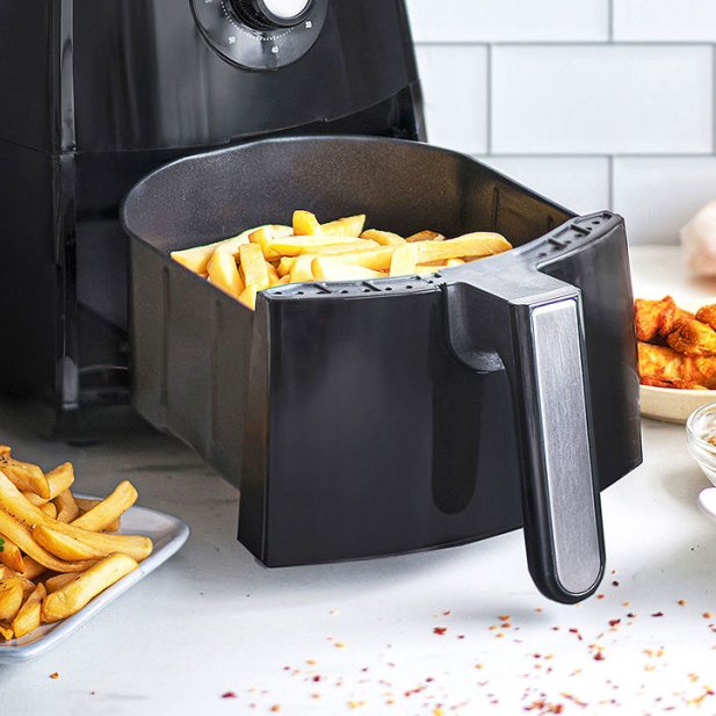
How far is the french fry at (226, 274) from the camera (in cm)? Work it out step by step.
Opposite edges: (220, 245), (220, 289)
True size ≈ 2.2 cm
Size in the image = 289 - 245 = 44 px
Focal length ≈ 3730 px
Distance = focal length · true size / size in the image = 3730 · 2.2 / 44 = 186.5 cm
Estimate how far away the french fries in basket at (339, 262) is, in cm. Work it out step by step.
Opposite edges: (172, 257), (510, 244)
True size ≈ 17.5 cm
Size in the image = √((510 - 172)² + (257 - 244)²) = 338 px
Distance = focal length · true size / size in the image = 3730 · 17.5 / 338 = 193.1 cm
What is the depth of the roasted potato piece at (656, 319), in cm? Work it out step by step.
Opposite edges: (651, 299), (651, 342)
True size ≈ 2.4 cm
Size in the image = 342 - 299 = 43 px
Distance = focal length · true size / size in the image = 3730 · 2.4 / 43 = 208.2 cm
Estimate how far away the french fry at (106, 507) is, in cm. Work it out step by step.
Opposite edges: (79, 528), (133, 485)
True size ≈ 3.5 cm
Size in the image = √((133 - 79)² + (528 - 485)²) = 69 px
Distance = focal length · true size / size in the image = 3730 · 3.5 / 69 = 189.2 cm
